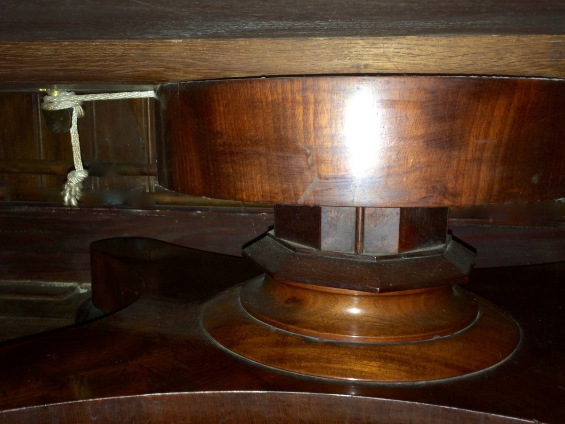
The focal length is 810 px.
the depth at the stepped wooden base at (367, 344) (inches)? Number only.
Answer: 34
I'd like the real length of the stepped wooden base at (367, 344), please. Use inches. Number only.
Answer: 14
